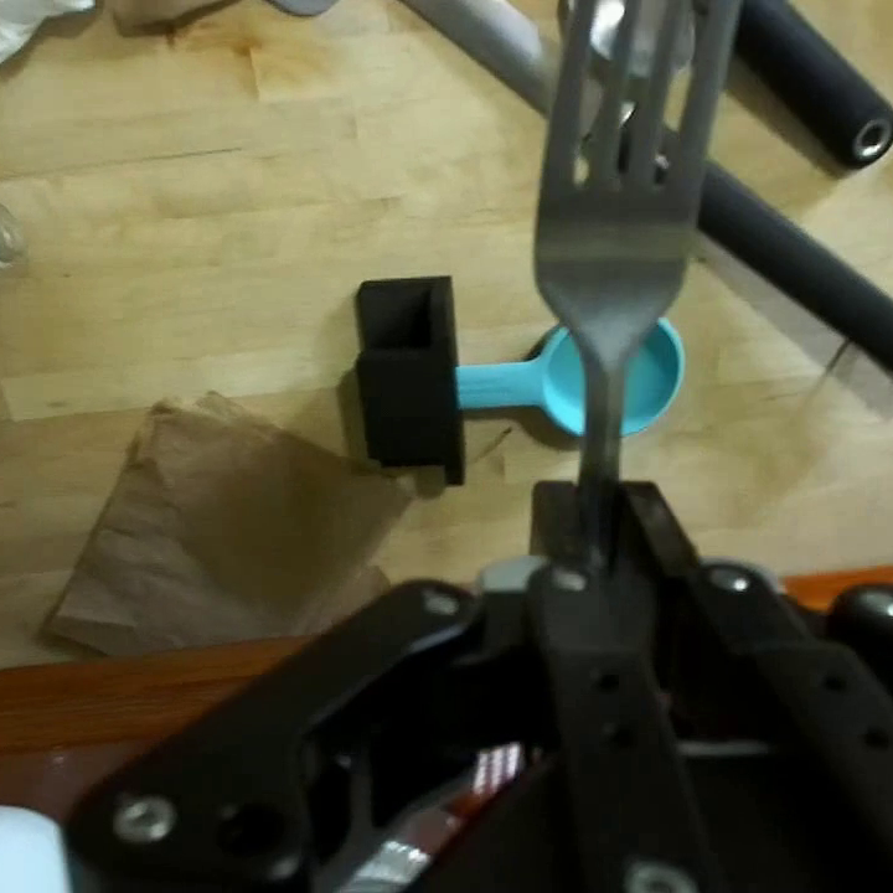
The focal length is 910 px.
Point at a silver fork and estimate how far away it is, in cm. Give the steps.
Position in the image: (615, 215)
Endpoints: (533, 257), (681, 286)
Size in the image = √((681 − 533)² + (286 − 257)²) = 151 px
Physical size ≈ 2.5 cm
Distance from the camera = focal length × physical size ÷ size in the image = 910 × 2.5 ÷ 151 = 15.1 cm
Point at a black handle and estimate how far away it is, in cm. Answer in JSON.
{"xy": [798, 63], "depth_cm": 39.2}
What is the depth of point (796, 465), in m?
0.514
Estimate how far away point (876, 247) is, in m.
0.456
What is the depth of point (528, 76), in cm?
40.1
